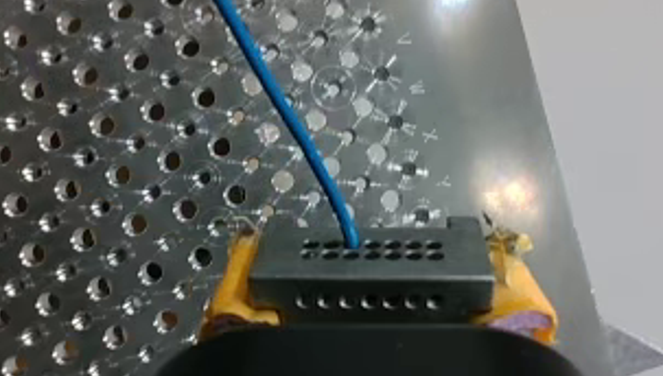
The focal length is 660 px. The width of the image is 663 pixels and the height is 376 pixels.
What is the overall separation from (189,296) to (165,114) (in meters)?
0.077

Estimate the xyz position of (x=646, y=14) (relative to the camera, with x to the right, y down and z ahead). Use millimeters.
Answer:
(146, -81, 303)

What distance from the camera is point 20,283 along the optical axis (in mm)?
280

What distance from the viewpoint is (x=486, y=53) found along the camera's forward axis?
0.291 m

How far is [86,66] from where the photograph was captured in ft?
0.923

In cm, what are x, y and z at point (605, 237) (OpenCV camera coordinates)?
(12.9, 2.3, 30.3)

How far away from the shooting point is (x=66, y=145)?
0.922 ft

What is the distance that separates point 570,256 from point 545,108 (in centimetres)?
7.0

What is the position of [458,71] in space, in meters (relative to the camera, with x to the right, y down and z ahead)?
(0.056, -0.051, 0.290)

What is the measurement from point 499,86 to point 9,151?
208mm

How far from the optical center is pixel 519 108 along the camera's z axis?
29.0 centimetres

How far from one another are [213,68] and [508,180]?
13.6 centimetres

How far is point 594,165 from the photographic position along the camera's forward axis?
0.995 ft

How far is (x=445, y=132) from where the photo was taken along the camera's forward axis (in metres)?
0.289

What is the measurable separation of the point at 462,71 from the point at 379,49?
0.124 feet

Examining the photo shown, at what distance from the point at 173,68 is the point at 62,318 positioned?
0.372ft

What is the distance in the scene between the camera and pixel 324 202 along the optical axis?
28.5cm

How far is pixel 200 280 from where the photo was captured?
0.282m
